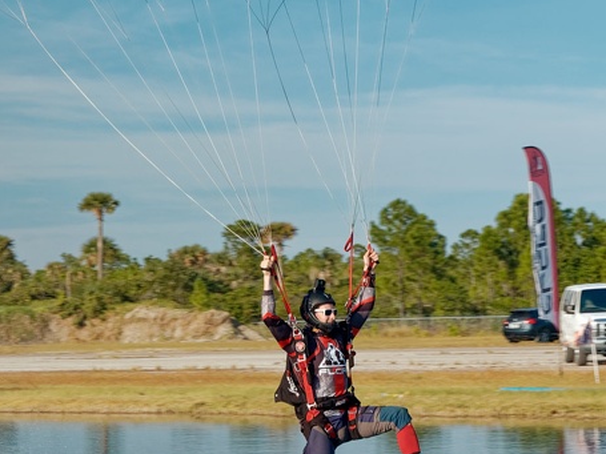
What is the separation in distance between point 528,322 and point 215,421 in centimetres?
2970

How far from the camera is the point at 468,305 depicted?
79.8m

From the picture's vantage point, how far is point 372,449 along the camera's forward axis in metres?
24.5

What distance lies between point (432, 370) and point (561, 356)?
3782 millimetres

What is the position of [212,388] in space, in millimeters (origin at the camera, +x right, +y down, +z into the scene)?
(-2297, 4075, 35410)

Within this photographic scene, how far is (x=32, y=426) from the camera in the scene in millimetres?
29891

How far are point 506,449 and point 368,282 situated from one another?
10.0 m

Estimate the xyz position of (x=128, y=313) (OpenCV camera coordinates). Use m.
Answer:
(-9.04, 4.48, 72.12)

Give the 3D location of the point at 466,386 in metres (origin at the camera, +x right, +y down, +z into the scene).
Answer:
(3.87, 3.78, 33.29)

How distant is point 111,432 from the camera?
2831 centimetres

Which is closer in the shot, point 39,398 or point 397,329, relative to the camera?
point 39,398

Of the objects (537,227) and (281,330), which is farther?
(537,227)

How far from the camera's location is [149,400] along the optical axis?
3284 centimetres

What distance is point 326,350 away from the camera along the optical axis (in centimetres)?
1426

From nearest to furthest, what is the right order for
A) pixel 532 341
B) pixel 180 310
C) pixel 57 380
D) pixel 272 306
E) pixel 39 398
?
pixel 272 306, pixel 39 398, pixel 57 380, pixel 532 341, pixel 180 310

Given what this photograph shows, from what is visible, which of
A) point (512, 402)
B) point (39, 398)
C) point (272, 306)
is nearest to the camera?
point (272, 306)

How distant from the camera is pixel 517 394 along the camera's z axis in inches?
1194

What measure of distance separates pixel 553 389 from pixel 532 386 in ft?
5.80

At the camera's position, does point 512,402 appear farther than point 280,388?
Yes

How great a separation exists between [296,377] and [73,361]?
125ft

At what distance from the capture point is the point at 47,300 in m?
76.5

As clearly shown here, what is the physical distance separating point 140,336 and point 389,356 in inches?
1008

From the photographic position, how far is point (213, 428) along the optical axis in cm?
2813
